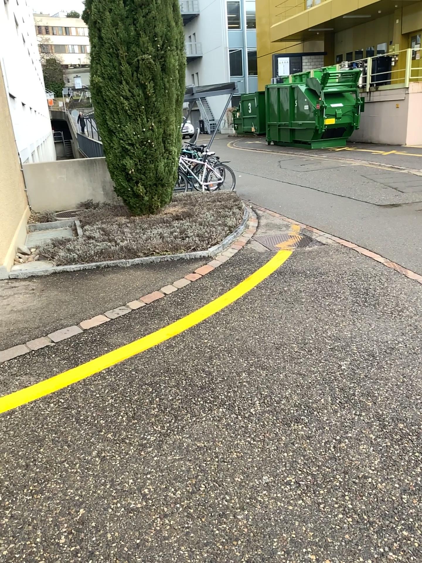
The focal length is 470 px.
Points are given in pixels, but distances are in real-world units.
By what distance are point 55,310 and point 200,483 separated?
7.49 ft

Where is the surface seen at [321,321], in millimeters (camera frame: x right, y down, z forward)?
(845, 349, 3561)

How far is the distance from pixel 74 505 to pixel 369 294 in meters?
2.98

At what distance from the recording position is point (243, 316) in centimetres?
369

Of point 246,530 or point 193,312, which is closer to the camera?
point 246,530

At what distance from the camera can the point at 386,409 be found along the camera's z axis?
8.11 ft

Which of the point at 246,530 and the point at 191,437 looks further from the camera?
the point at 191,437

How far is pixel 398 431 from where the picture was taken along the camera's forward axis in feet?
7.56

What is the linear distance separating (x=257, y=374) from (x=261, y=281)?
1.60 m

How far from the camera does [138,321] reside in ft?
12.0

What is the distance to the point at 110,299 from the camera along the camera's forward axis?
4.05 m

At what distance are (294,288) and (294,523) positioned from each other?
2576 mm

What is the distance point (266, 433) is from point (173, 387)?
2.21 ft

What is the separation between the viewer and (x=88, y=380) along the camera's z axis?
2.85 metres

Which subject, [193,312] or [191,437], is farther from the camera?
[193,312]

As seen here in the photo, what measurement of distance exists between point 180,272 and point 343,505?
301cm

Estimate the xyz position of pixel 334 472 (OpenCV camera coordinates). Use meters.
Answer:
(0.55, 0.87, 2.06)

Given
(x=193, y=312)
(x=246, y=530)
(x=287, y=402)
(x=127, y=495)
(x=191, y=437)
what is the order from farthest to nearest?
1. (x=193, y=312)
2. (x=287, y=402)
3. (x=191, y=437)
4. (x=127, y=495)
5. (x=246, y=530)

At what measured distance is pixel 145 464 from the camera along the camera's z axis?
2150 millimetres

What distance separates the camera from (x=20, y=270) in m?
4.73

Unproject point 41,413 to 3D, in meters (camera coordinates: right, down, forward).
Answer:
(-0.92, 0.75, 2.54)

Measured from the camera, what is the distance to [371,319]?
3.58 m

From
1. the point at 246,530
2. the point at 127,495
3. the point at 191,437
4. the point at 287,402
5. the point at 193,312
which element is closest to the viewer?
the point at 246,530
